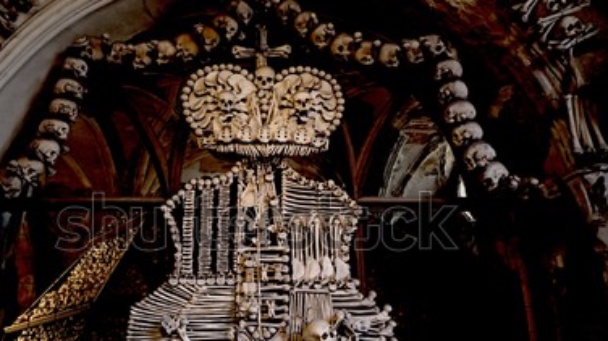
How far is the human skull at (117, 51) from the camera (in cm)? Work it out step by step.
Endpoints: (108, 53), (132, 53)
Physical size ≈ 11.9 cm
Apparent size = 132 − 108 = 24 px
Focal length ≈ 590 px
Distance from the camera = focal length × physical size ÷ apparent size = 590 × 11.9 ÷ 24 = 292.5 cm
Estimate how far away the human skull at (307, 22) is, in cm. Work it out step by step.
Endpoints: (296, 31), (315, 13)
Physical size ≈ 13.4 cm
Apparent size = √((315 − 296)² + (31 − 13)²) = 26 px
Distance from the camera = focal length × physical size ÷ apparent size = 590 × 13.4 ÷ 26 = 304.1 cm
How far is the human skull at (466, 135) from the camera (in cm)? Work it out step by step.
Endpoints: (451, 140), (482, 128)
Physical size ≈ 16.0 cm
Apparent size = √((482 − 451)² + (140 − 128)²) = 33 px
Distance from the camera = focal length × physical size ÷ apparent size = 590 × 16.0 ÷ 33 = 286.1 cm
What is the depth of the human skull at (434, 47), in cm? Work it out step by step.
Endpoints: (424, 35), (441, 56)
Physical size ≈ 13.6 cm
Apparent size = √((441 − 424)² + (56 − 35)²) = 27 px
Distance from the camera = focal length × physical size ÷ apparent size = 590 × 13.6 ÷ 27 = 297.2 cm
